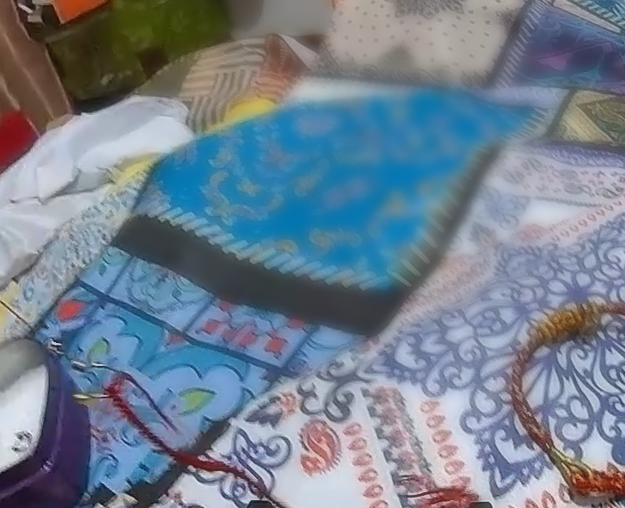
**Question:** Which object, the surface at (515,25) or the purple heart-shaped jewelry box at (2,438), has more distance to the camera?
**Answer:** the surface at (515,25)

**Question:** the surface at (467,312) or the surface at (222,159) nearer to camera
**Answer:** the surface at (467,312)

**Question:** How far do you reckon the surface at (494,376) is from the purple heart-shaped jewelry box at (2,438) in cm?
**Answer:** 21.4 centimeters

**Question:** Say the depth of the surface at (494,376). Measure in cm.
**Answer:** 15.5 centimeters

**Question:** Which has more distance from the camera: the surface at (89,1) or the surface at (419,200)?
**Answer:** the surface at (89,1)

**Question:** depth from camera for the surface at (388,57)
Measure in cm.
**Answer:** 58.7 centimeters

